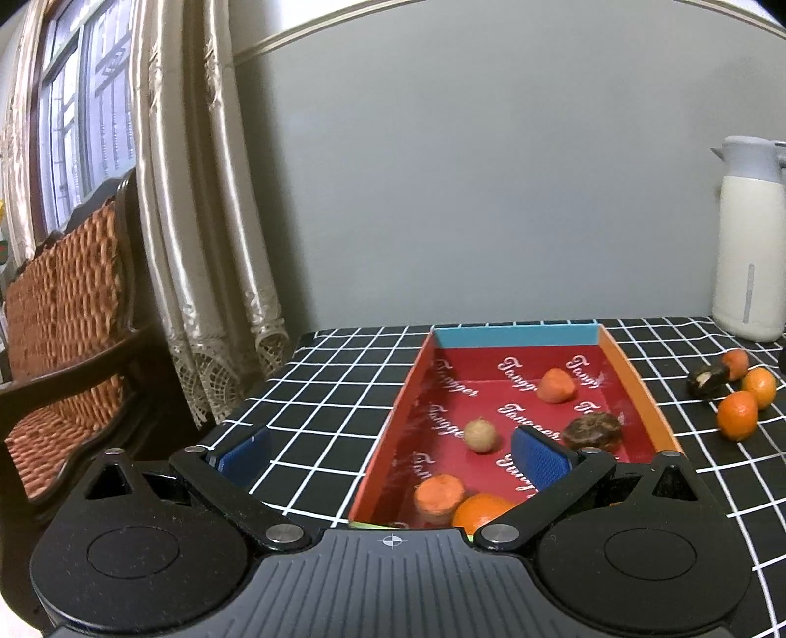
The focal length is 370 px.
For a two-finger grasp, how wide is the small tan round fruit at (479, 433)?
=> 0.023 meters
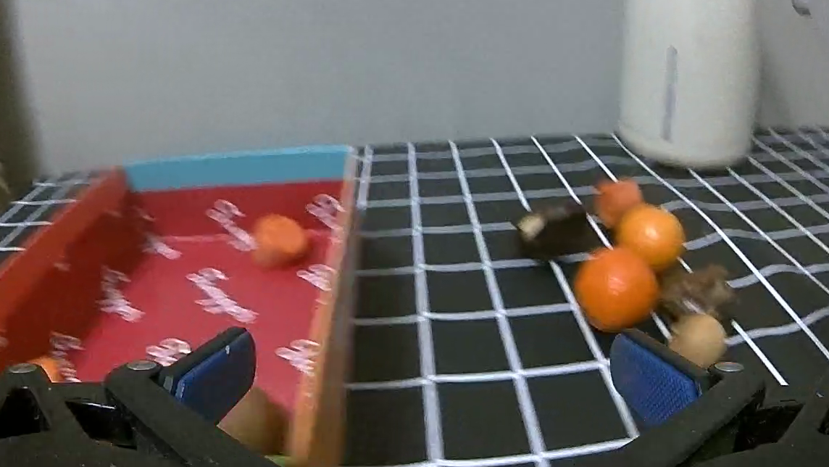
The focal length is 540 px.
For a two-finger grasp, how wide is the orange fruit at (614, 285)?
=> 0.036 meters
